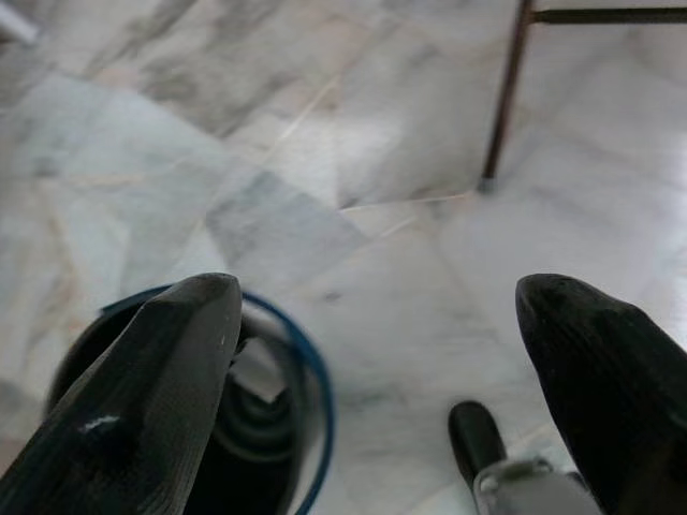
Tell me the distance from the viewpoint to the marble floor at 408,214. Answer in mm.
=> roughly 720 millimeters
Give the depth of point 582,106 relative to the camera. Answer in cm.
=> roughly 73.7 centimeters
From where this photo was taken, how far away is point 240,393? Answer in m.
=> roughly 0.719 meters
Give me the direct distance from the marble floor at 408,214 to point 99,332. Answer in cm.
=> roughly 47.6 centimeters
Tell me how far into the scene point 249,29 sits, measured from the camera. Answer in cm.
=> roughly 84.6 centimeters
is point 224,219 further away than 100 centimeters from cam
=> nope
